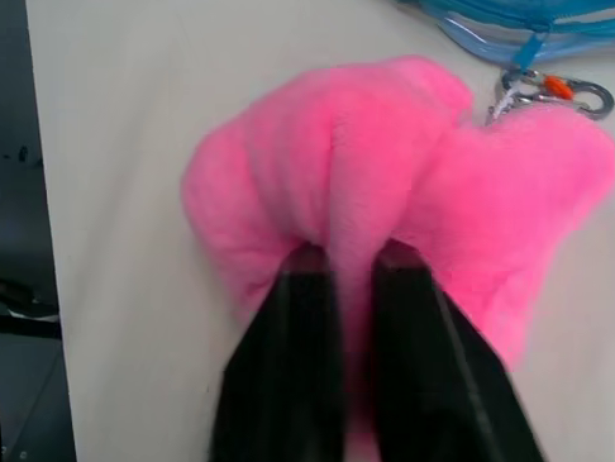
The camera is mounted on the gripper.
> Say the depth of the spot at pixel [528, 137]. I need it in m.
0.101 m
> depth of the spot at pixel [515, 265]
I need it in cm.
9.9 cm
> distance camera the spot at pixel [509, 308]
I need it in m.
0.103 m
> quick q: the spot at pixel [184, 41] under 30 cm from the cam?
yes
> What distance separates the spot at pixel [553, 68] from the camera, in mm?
151 mm
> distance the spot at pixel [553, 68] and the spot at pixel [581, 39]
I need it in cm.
1.4 cm
